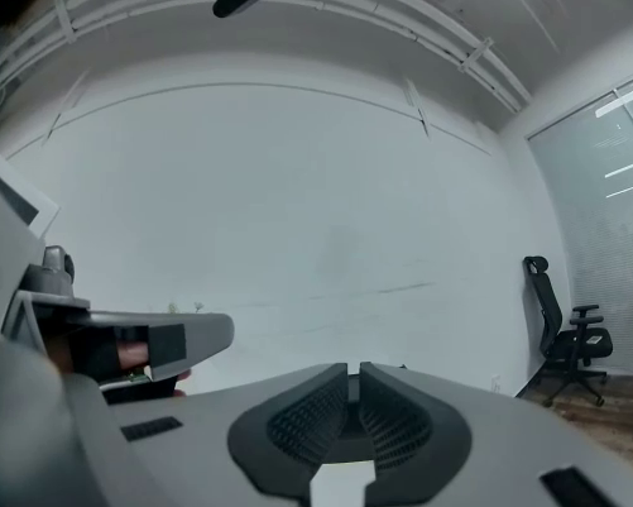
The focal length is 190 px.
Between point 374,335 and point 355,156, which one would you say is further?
point 355,156

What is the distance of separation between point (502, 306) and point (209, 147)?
1768 mm

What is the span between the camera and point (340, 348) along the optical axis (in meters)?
0.61

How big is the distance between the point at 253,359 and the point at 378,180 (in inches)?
33.90

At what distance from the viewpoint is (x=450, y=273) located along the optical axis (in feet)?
2.58

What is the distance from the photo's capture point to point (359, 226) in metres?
0.73

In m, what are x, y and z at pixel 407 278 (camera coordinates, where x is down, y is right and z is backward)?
(0.102, 0.374, -0.725)

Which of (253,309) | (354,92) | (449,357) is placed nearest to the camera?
(253,309)

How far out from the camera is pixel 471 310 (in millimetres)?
770

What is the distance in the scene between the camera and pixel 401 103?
40.60 inches

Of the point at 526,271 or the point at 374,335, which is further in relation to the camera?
the point at 526,271

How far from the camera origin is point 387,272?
711 millimetres

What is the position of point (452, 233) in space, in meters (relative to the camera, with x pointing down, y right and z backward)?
(-0.122, 0.714, -0.853)

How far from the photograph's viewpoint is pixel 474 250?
2.852ft

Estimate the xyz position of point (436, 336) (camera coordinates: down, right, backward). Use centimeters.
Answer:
(37.0, 52.4, -69.1)

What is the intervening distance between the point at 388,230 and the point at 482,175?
113.5 cm

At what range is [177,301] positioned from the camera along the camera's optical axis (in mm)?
543

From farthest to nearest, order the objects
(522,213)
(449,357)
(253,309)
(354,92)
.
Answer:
1. (522,213)
2. (354,92)
3. (449,357)
4. (253,309)

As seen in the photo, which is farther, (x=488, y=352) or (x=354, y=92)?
(x=354, y=92)

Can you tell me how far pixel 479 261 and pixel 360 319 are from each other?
32.97 inches

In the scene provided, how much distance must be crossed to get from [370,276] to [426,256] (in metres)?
0.31

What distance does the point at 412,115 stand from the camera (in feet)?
3.36

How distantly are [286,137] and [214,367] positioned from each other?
890mm
